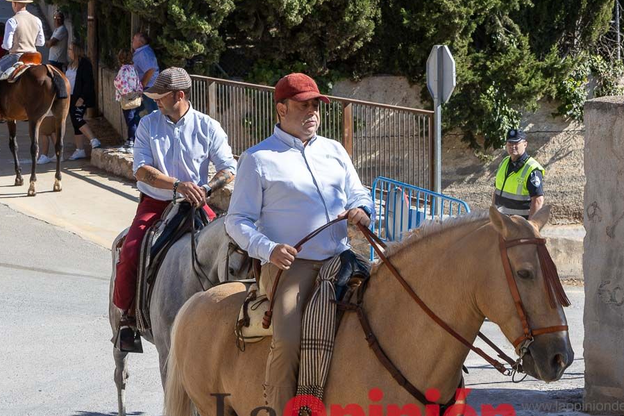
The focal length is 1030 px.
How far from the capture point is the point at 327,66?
19.1m

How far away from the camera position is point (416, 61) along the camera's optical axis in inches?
739

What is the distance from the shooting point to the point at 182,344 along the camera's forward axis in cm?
600

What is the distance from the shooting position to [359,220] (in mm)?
5438

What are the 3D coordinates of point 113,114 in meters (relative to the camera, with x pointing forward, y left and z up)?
(20.51, 4.00, 1.87)

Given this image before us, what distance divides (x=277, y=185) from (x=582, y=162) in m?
15.5

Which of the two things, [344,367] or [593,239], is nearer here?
[344,367]

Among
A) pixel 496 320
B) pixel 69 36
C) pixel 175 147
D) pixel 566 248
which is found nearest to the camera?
pixel 496 320

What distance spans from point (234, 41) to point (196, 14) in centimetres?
174

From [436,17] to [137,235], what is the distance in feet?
38.0

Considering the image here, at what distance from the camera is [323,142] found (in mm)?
5824

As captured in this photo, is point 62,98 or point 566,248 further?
point 62,98

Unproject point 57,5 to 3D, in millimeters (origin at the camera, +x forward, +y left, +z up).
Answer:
(18060, 4533, 3606)

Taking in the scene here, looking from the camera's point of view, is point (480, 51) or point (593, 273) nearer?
point (593, 273)

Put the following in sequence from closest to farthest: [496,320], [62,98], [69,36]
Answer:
[496,320] < [62,98] < [69,36]

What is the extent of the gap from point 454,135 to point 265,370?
14156mm

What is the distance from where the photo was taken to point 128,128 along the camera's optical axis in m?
18.3

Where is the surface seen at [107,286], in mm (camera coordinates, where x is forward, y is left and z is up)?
(12769, 2547, -979)

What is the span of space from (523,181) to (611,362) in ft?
14.3

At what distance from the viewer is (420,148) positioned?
14194mm

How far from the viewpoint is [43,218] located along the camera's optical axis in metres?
15.8

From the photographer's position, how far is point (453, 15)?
1788 cm

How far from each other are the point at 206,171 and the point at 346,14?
33.7ft
